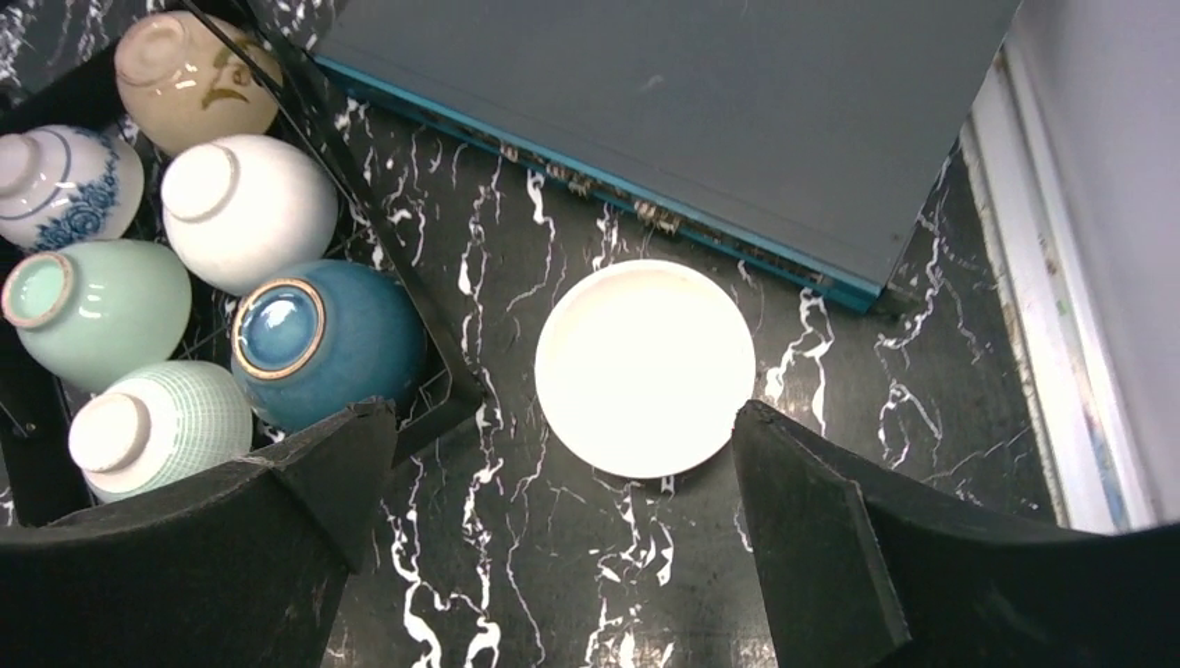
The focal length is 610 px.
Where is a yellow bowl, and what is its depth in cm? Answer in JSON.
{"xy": [209, 95], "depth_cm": 43.3}
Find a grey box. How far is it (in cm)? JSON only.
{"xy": [670, 98], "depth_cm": 39.2}
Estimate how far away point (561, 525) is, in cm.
38.2
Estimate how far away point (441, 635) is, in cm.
37.9
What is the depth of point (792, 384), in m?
0.376
